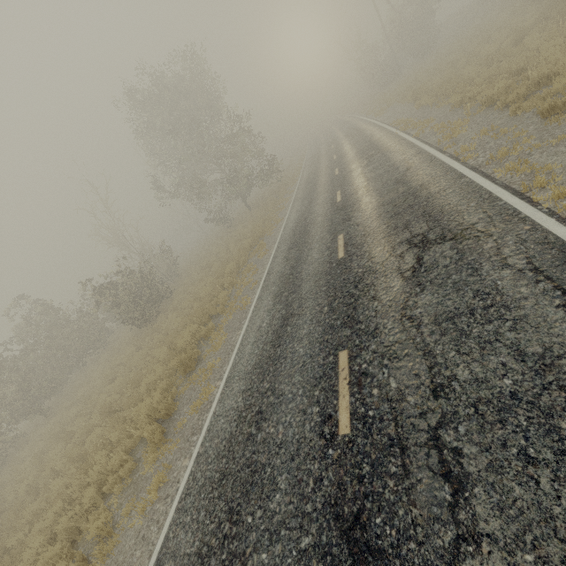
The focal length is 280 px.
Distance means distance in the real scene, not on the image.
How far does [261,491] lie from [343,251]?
597 cm

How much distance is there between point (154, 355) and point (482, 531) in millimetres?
13827

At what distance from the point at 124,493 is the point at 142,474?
2.08ft

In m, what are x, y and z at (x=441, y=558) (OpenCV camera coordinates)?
(1.36, 2.36, 2.43)

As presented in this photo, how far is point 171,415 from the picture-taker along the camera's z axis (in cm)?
802

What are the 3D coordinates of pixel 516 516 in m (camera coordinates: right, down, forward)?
(1.93, 1.94, 2.34)

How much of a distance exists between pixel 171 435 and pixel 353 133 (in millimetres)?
24754

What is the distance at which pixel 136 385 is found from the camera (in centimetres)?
1155

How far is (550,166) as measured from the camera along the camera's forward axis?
5.49 meters

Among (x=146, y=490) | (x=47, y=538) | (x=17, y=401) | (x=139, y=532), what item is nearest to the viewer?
(x=139, y=532)

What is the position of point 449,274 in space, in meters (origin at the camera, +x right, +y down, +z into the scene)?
(2.86, -0.14, 4.86)

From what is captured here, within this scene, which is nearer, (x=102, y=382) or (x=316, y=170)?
(x=102, y=382)

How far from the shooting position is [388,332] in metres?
4.73

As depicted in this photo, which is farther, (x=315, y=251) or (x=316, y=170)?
(x=316, y=170)

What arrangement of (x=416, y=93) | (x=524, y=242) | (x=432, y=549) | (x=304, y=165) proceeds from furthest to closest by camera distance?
(x=304, y=165) > (x=416, y=93) > (x=524, y=242) > (x=432, y=549)

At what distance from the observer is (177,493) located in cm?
534

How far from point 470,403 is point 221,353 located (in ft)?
23.7

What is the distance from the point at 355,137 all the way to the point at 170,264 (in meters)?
19.1

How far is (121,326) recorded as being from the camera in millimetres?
27078

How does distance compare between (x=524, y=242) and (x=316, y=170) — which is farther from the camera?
(x=316, y=170)

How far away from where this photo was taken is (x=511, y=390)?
3.03m

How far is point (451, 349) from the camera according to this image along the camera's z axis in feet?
12.5

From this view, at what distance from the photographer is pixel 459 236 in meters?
5.46
